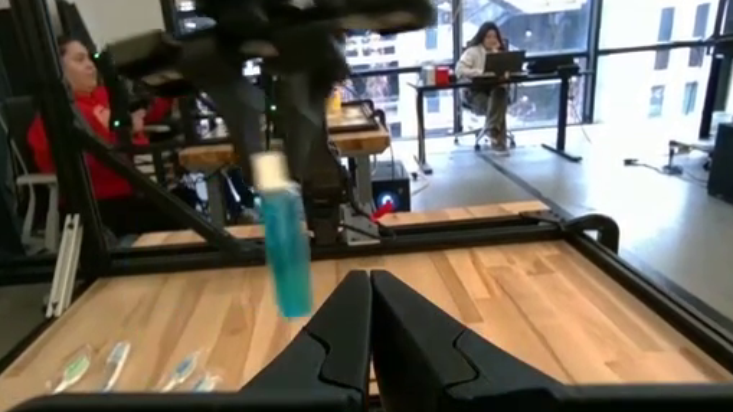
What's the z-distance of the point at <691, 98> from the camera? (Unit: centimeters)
approximately 445.4 centimeters
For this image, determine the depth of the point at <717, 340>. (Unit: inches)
approximately 17.9 inches
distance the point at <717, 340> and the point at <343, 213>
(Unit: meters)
approximately 0.482 meters
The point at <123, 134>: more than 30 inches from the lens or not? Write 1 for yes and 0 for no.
1
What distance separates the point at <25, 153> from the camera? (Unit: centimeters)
approximately 231.6 centimeters
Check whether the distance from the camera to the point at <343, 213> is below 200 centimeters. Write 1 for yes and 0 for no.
1
